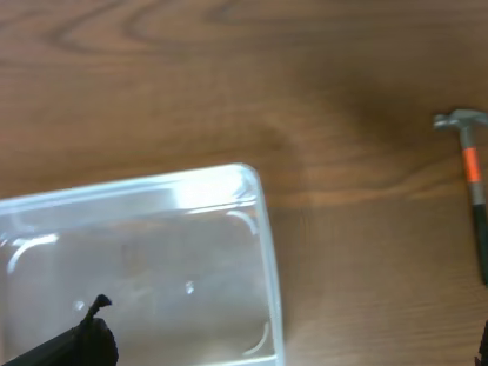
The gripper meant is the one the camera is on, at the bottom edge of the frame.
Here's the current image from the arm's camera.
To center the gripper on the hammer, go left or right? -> right
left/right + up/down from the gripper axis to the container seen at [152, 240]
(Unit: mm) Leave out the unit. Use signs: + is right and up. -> [-154, -128]
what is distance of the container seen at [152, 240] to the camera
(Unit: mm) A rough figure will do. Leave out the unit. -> 407
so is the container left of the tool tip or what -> yes
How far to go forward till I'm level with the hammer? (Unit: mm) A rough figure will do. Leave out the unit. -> 333
